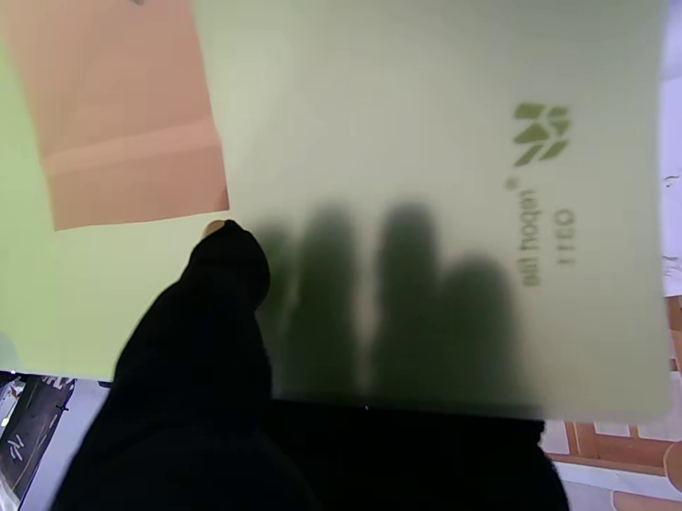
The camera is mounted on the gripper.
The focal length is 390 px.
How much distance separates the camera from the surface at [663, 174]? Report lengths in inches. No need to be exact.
roughly 8 in
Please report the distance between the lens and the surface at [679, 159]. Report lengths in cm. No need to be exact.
roughly 19 cm
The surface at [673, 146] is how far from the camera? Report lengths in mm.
roughly 189 mm
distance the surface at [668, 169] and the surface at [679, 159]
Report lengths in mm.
roughly 8 mm
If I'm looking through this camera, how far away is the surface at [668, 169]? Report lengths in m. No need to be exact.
roughly 0.20 m
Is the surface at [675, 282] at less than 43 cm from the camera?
yes
